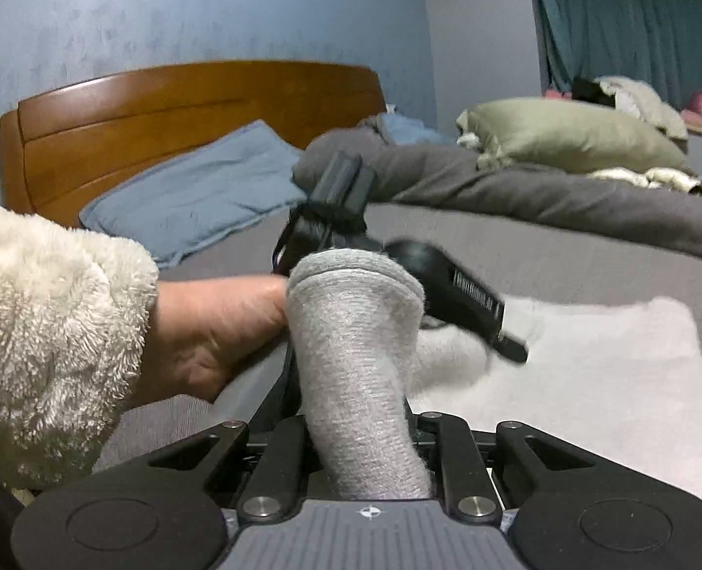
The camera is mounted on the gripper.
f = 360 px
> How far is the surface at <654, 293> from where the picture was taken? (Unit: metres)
0.410 m.
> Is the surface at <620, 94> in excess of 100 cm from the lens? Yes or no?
Yes.
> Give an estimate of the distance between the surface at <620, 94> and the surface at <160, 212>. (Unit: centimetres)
253.2 cm.
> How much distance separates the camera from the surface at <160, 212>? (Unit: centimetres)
102.3 cm.
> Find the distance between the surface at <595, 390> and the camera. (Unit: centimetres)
26.8 cm.
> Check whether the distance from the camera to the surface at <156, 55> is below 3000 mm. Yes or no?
Yes.
